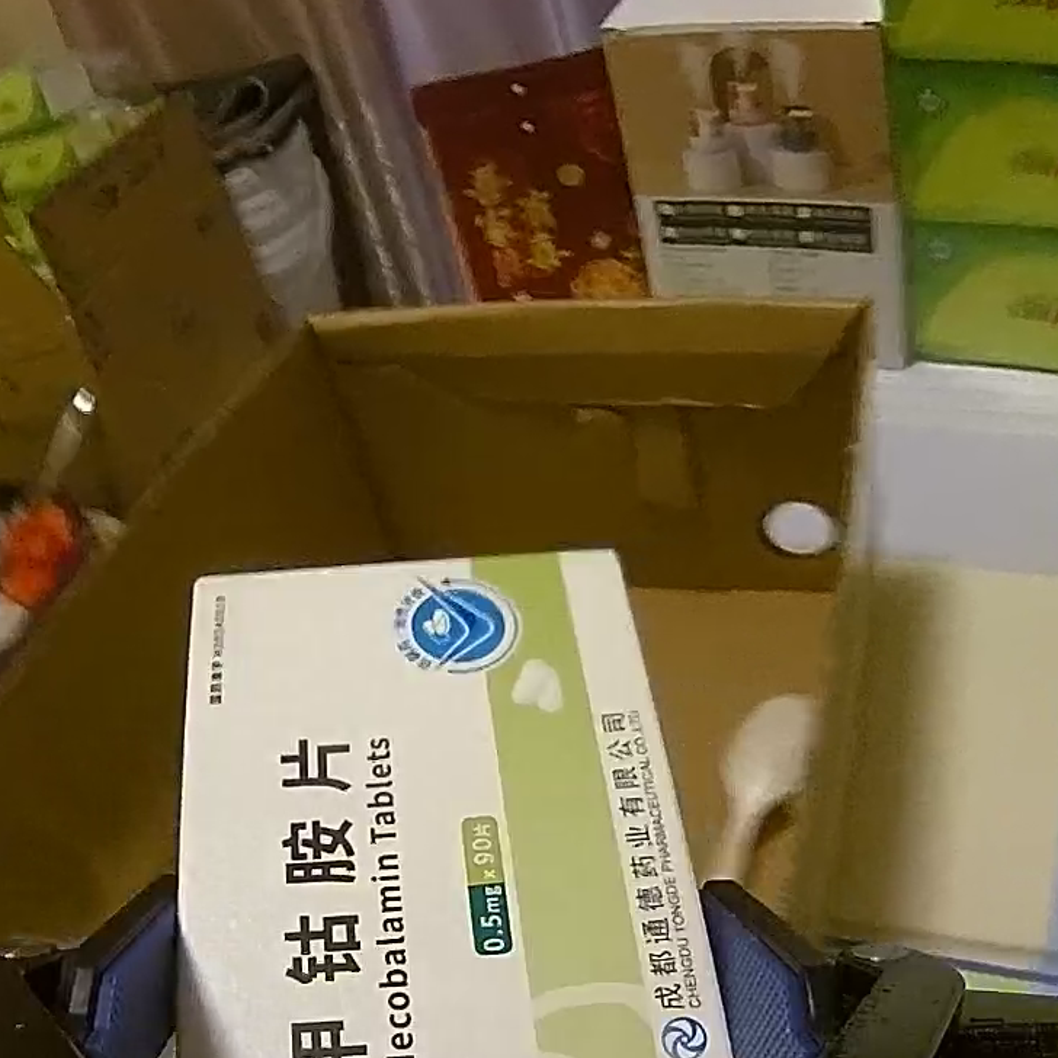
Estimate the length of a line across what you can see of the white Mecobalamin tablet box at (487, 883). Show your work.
True span ≈ 6.3 cm
Endpoints: (179, 887), (695, 881)
Apparent span = √((695 - 179)² + (887 - 881)²) = 516 px
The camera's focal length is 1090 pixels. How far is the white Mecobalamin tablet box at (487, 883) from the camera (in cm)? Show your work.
Distance from the camera = focal length · true span / apparent span = 1090 · 6.3 / 516 = 13.3 cm
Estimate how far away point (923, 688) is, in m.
0.358
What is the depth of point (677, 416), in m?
0.362
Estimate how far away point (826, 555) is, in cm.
38.7
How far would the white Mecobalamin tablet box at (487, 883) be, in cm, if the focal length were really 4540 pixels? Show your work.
Distance from the camera = focal length · true span / apparent span = 4540 · 6.3 / 516 = 55.4 cm
